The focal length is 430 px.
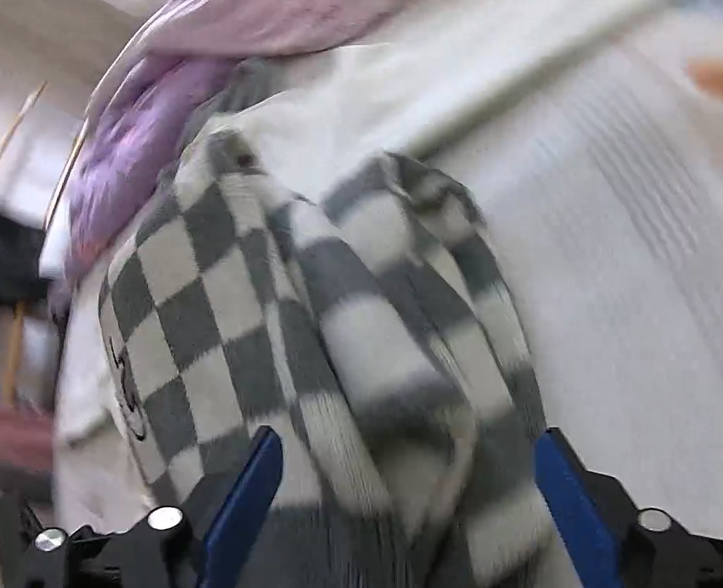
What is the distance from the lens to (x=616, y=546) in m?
0.055

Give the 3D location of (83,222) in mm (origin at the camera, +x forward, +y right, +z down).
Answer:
(895, -681, -187)

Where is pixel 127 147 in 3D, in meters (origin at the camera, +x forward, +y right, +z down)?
(0.807, -0.508, -0.321)

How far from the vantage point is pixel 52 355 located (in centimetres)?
183.6

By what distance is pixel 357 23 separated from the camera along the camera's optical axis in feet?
1.747

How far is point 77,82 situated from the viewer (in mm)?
3015

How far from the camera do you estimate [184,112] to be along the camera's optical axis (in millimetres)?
746

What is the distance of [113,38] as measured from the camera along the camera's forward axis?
283.9cm

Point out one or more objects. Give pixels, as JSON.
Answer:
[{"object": "bed", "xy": [722, 288]}]

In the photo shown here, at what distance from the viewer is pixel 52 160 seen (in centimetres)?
262.6

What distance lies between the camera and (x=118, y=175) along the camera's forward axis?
2.650 feet
